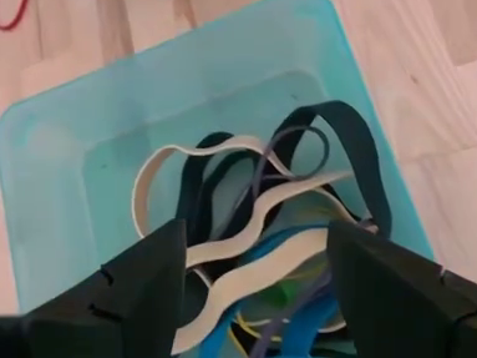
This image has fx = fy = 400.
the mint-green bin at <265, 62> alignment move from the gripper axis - Right 2.0 centimeters; up 2.7 centimeters.
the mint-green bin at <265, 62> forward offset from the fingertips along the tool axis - 16.4 centimeters.
